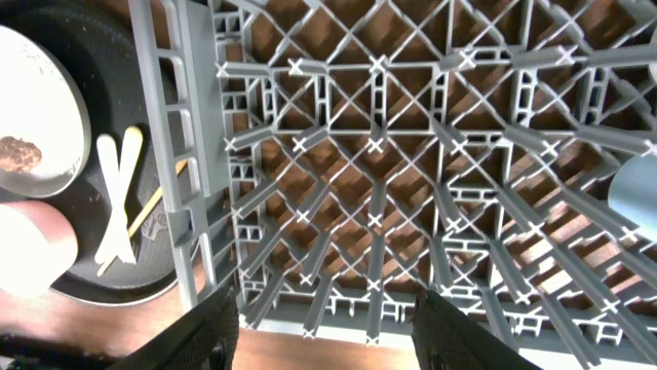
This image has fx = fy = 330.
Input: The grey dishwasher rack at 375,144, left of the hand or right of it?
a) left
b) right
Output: b)
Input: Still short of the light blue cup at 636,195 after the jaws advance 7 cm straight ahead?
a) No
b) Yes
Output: b)
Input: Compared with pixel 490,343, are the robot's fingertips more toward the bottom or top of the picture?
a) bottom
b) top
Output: b)
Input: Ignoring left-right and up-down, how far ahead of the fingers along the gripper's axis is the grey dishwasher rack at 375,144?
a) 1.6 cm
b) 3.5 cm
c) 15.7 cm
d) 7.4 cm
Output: c)
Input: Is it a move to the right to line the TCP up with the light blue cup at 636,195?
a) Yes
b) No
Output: a)
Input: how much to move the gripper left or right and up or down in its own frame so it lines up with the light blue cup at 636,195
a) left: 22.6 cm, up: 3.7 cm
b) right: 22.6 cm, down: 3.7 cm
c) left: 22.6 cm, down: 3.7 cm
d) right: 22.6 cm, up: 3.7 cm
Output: b)
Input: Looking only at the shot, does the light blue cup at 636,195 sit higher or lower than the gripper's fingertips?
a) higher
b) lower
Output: a)
